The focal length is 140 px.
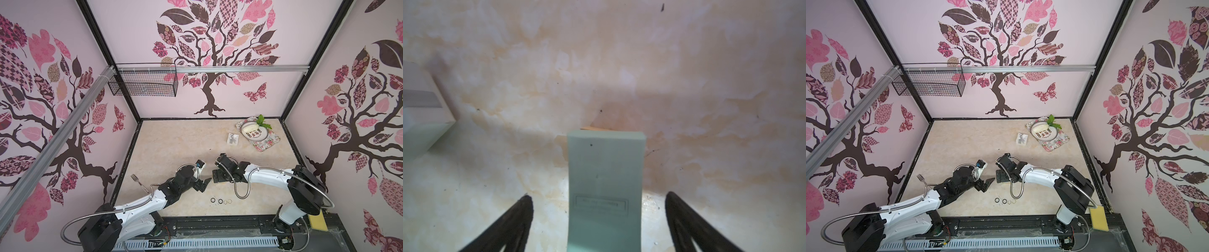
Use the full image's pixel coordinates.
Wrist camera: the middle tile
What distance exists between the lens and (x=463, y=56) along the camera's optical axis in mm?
160

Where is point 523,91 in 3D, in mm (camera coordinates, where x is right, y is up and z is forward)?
(-79, 29, 148)

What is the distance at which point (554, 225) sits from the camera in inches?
5.74

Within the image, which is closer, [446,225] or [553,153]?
[553,153]

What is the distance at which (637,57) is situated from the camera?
0.126 meters

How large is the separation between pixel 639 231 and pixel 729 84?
12.5 cm

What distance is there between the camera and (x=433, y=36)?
16.7 cm

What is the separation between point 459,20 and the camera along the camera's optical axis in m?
0.160

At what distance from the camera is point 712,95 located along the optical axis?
11.7 centimetres

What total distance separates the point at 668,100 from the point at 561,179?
0.123 metres

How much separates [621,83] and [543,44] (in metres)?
0.087

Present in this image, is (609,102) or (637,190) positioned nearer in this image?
(637,190)

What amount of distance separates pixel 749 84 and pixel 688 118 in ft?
0.166

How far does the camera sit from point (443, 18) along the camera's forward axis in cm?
16.4

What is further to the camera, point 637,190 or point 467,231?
point 467,231

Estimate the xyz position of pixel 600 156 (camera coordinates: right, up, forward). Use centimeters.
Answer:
(0.1, -2.1, 9.1)

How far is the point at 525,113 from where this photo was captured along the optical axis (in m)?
0.148

